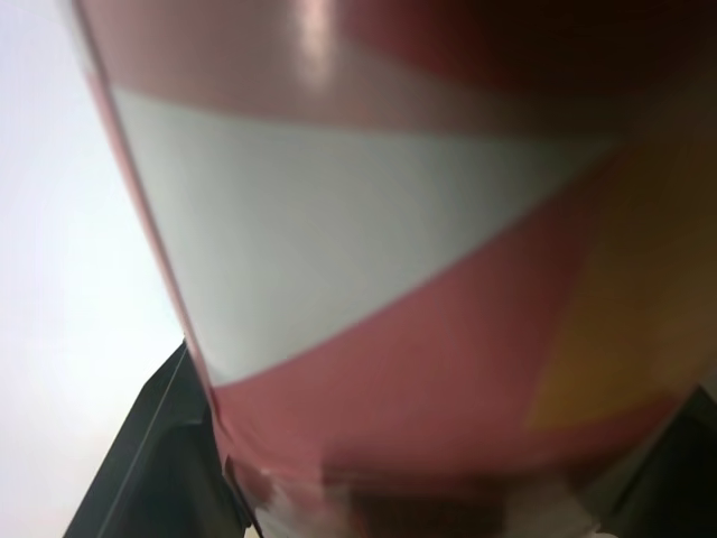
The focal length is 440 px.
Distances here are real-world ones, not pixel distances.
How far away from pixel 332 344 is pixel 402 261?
0.044 feet

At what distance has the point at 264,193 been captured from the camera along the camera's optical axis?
6.4 centimetres

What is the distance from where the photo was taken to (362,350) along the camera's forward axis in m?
0.053

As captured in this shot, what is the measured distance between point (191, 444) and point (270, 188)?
3.8cm

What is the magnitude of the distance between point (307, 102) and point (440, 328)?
3.4 centimetres

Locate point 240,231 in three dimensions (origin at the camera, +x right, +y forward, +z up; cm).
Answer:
(-1.8, 6.7, 0.5)

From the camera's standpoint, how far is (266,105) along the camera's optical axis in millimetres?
63

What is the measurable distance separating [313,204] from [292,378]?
2.3 cm

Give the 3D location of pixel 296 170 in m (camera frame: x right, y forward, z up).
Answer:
(-0.009, 0.061, 0.013)

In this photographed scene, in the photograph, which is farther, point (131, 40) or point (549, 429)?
point (131, 40)

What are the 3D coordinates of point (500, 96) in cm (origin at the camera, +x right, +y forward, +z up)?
(1.7, 5.4, 2.1)

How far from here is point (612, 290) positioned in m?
0.056

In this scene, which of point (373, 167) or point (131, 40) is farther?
point (131, 40)

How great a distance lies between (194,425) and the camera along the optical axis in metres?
0.063

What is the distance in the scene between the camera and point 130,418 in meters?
0.062

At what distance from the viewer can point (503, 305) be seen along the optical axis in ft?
0.172

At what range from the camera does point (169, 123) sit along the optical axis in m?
0.082

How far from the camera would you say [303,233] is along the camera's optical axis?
0.061 metres
